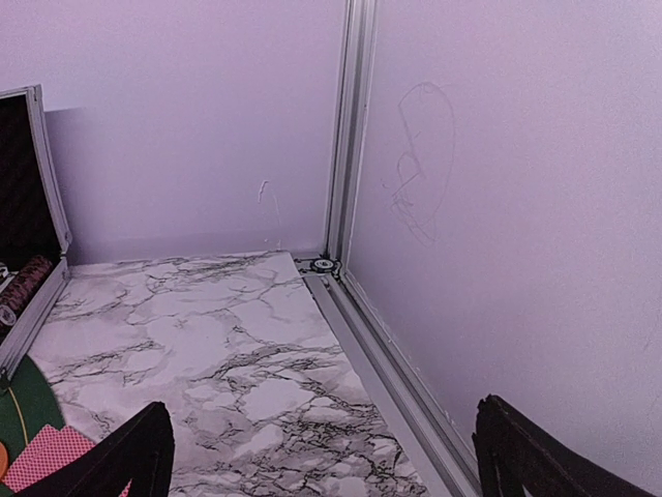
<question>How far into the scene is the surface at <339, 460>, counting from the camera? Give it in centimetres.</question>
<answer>21.8 cm</answer>
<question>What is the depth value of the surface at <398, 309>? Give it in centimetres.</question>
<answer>38.6 cm</answer>
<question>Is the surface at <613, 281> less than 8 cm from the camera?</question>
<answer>no</answer>
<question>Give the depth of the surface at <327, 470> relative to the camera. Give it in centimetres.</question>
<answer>20.9 cm</answer>
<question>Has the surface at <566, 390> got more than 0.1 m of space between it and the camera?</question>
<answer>yes</answer>
